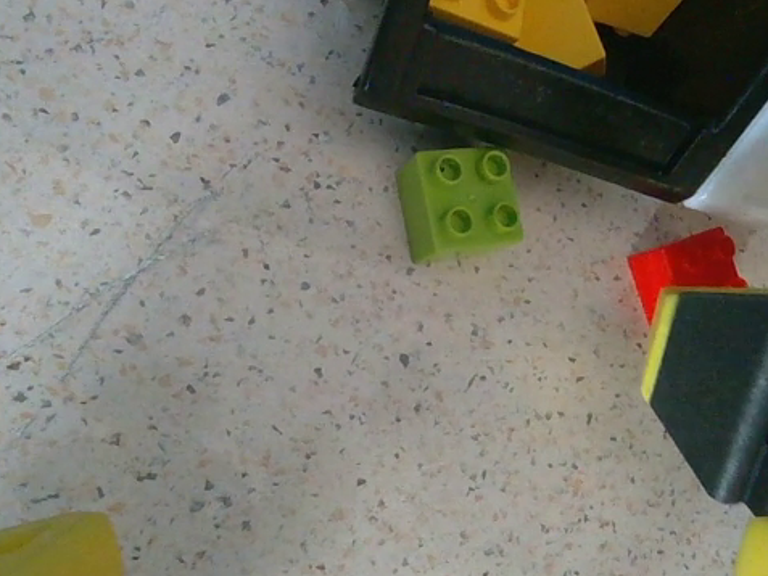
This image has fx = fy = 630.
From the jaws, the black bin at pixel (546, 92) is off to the right as seen in the photo.
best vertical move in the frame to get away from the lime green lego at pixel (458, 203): down
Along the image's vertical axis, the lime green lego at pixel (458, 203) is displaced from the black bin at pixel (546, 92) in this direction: down.
